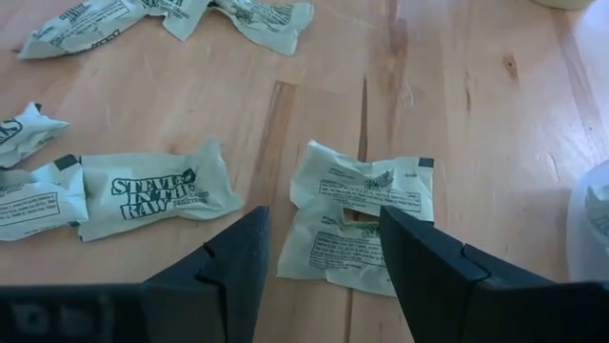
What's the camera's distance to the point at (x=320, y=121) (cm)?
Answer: 14.2cm
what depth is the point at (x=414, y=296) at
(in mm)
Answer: 85mm
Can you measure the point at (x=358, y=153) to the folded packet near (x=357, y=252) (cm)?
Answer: 4.5cm
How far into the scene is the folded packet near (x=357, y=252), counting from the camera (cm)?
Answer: 11.2cm
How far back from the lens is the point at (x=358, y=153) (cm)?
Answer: 13.7cm
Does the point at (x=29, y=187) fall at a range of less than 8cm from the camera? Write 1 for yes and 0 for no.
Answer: 0
